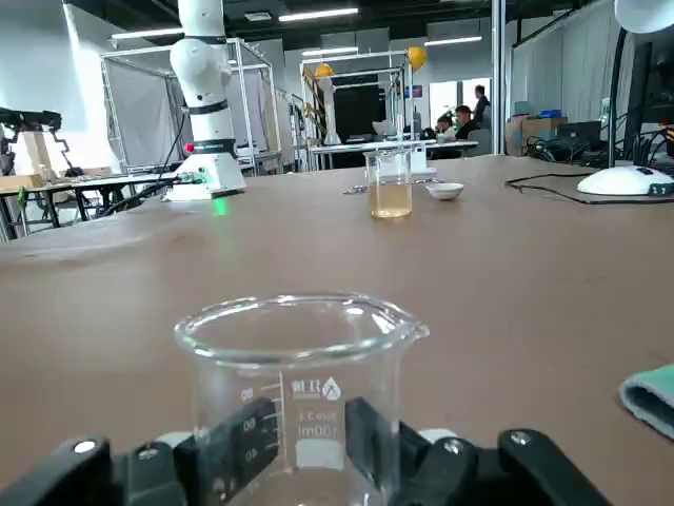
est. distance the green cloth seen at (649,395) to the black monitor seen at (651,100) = 57.2in
